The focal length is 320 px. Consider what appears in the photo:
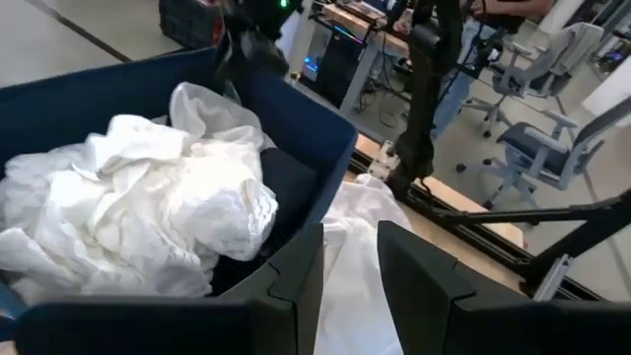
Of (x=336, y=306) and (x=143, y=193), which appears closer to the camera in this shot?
(x=143, y=193)

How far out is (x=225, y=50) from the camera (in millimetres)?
423

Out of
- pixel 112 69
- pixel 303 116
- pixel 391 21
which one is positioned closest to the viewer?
pixel 112 69

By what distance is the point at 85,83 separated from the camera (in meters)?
0.34

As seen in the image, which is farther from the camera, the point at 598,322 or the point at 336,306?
the point at 336,306

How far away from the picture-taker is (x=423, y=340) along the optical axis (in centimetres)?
7.1

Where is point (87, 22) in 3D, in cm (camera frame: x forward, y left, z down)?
(236.3, 172.9, -118.7)

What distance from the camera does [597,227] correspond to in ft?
2.05

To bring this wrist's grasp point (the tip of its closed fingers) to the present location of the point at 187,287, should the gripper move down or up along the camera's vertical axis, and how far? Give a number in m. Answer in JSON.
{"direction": "down", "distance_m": 0.078}

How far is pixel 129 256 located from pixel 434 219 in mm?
678

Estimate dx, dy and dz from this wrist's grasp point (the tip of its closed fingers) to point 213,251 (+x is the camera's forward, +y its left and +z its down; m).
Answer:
(0.197, 0.111, 0.050)

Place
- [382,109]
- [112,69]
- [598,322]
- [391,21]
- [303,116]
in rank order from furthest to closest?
[382,109], [391,21], [303,116], [112,69], [598,322]

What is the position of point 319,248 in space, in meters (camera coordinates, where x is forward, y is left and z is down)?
(0.087, -0.001, 0.019)

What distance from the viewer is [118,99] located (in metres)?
0.38

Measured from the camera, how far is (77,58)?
2.03 m

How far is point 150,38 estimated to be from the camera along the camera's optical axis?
2.49m

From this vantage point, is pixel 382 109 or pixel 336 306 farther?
pixel 382 109

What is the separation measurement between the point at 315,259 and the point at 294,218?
12.65 inches

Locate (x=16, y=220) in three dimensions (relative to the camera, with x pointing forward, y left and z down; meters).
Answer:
(0.260, 0.248, 0.033)

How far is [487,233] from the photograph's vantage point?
79.0 centimetres

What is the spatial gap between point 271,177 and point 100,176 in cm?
18.9

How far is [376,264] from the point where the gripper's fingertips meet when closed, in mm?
468

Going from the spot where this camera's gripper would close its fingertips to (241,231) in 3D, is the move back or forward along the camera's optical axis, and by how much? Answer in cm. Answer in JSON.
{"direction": "forward", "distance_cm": 19.1}

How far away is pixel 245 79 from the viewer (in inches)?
19.65

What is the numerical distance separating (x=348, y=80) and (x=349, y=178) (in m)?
1.85

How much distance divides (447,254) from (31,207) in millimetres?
323

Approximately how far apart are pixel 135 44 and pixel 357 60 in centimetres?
166.2
